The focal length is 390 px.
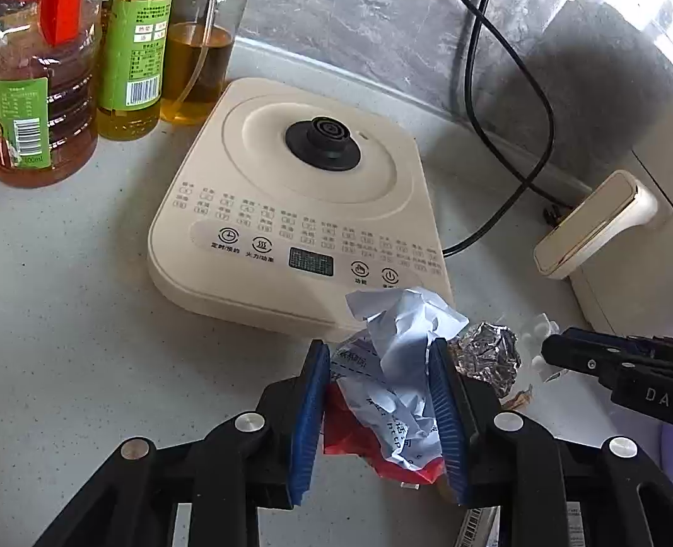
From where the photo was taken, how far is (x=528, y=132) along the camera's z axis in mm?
350

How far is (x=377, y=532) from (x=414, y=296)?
11.7 centimetres

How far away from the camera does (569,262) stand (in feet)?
0.880

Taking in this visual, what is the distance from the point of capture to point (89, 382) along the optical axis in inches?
5.75

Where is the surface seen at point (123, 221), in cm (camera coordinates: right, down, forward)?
(-12.7, -2.9, 20.3)

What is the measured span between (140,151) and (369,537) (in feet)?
0.893

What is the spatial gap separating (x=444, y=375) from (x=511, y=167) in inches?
13.00

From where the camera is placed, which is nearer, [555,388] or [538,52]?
[555,388]

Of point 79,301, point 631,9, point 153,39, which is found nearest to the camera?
point 79,301

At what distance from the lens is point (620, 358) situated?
0.494 feet

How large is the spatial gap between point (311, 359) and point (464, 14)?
1.022 ft

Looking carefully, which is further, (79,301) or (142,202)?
(142,202)

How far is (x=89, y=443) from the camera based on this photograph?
5.14 inches

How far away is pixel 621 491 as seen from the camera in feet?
0.158

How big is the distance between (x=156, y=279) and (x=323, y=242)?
0.302ft

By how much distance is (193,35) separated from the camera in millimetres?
222

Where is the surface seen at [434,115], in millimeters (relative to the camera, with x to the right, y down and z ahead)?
(90, -147, 334)

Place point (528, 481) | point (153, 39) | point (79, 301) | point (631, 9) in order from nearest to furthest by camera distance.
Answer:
point (528, 481) < point (79, 301) < point (153, 39) < point (631, 9)

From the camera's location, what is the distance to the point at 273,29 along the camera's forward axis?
28.5 cm

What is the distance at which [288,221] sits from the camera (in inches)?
8.43

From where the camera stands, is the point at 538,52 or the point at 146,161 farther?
the point at 538,52

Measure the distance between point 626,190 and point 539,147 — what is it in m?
0.164

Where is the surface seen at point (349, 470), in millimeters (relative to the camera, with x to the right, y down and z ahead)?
(4, 93, 167)
